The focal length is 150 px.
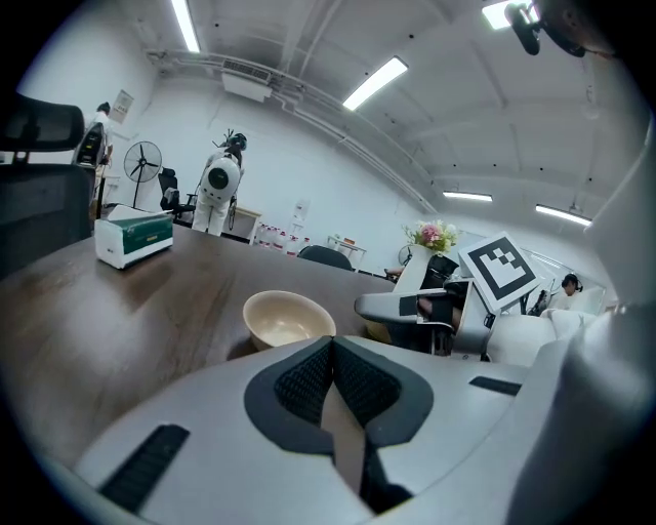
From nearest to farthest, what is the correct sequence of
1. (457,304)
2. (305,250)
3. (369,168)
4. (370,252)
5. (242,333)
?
(457,304)
(242,333)
(305,250)
(369,168)
(370,252)

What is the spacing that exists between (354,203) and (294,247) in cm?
177.4

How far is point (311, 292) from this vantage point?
0.377m

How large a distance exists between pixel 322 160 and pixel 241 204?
73.13 inches

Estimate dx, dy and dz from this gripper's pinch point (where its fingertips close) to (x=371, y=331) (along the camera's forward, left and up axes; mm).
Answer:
(174, -76, -86)

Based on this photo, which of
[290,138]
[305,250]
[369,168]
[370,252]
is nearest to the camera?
[305,250]

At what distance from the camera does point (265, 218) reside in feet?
9.278

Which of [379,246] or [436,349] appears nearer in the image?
[436,349]

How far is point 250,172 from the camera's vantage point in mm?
2472

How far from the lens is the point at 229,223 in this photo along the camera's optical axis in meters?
2.655

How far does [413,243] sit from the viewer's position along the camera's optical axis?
0.559 m

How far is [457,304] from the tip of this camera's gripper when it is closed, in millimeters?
116

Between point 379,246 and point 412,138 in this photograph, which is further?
point 379,246

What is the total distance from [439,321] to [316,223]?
3.256 m

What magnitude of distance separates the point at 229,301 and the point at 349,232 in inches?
139.00

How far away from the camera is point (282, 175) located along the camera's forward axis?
8.895 ft

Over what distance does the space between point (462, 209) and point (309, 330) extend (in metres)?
5.437

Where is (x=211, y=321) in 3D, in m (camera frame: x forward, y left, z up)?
(0.171, 0.157, -0.081)

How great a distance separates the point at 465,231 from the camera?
11.283 ft

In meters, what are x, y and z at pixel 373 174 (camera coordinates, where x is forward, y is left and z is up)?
(3.454, -1.104, 2.133)

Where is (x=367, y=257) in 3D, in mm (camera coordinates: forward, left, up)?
(4021, -1022, 87)

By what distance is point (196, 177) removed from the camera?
6.913ft

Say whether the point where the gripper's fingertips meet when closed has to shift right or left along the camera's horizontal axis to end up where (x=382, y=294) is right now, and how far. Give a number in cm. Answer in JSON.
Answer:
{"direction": "right", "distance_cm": 5.2}

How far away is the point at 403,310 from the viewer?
142mm

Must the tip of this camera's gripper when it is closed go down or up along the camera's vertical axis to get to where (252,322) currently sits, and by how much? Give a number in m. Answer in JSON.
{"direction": "down", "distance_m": 0.023}

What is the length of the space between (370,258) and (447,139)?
11.028ft

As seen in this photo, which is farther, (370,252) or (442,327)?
(370,252)
